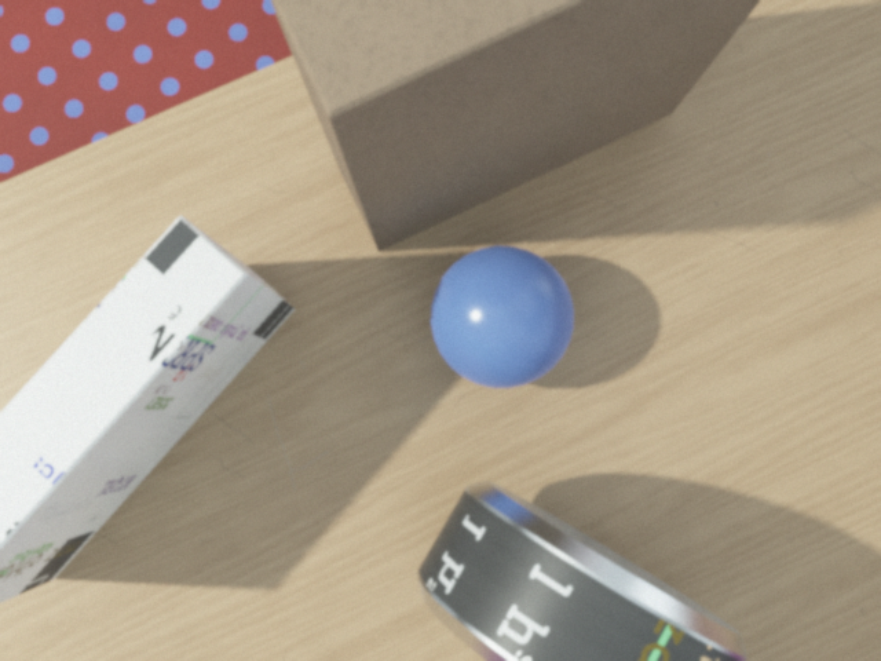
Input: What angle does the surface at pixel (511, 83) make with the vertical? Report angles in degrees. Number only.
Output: 0
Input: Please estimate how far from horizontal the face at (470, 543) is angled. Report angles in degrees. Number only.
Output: 59
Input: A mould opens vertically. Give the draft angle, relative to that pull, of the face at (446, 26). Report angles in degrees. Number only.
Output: 90
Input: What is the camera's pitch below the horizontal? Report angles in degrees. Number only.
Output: 85
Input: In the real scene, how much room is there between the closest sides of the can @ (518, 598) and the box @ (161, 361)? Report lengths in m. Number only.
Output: 0.076
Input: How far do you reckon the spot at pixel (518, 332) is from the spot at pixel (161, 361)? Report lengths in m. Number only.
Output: 0.096
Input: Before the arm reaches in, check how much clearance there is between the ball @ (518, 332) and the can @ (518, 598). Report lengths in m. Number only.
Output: 0.028
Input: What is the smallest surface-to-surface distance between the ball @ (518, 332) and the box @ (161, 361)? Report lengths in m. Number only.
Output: 0.044
